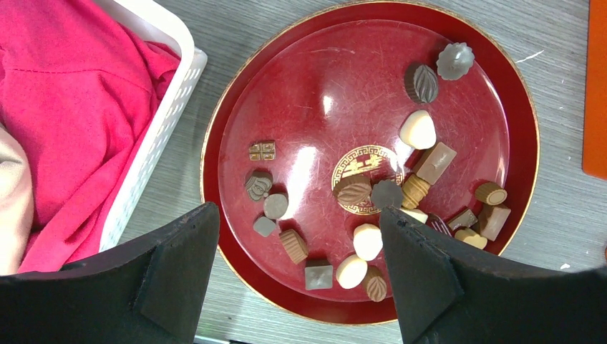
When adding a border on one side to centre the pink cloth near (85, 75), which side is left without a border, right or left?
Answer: Right
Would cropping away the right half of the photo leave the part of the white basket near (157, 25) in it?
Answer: Yes
